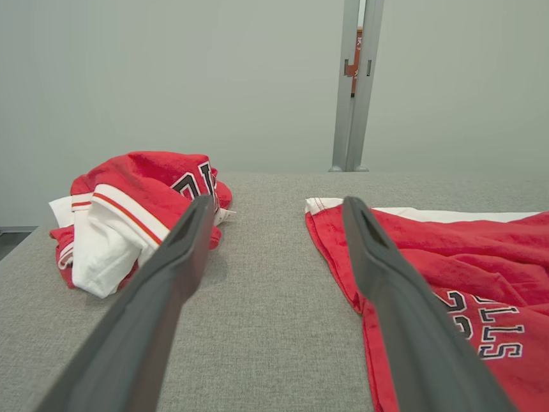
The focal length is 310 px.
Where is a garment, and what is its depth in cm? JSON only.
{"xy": [119, 213], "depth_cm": 26.0}
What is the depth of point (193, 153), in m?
0.788
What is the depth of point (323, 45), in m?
0.678
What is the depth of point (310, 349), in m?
0.222
